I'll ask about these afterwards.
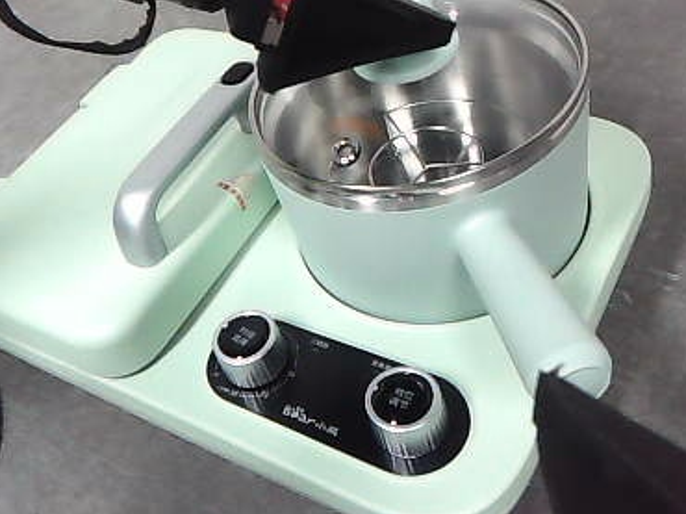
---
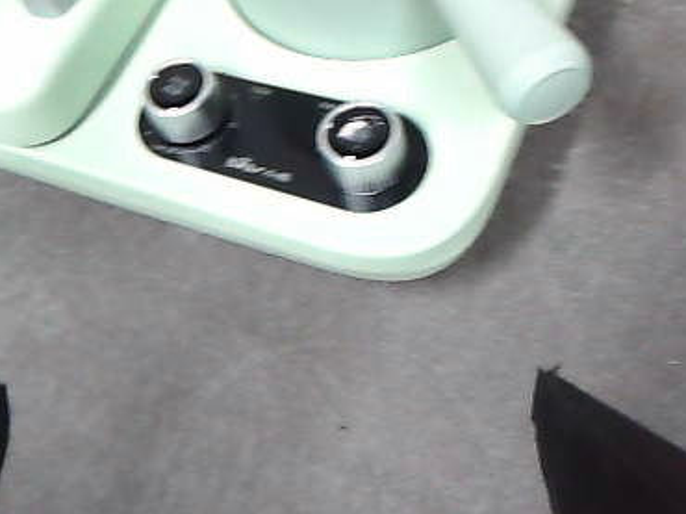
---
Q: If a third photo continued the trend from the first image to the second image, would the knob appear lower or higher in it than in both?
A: Higher.
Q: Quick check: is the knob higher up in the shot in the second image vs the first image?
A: Yes.
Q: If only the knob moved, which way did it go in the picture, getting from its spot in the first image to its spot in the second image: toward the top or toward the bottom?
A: Toward the top.
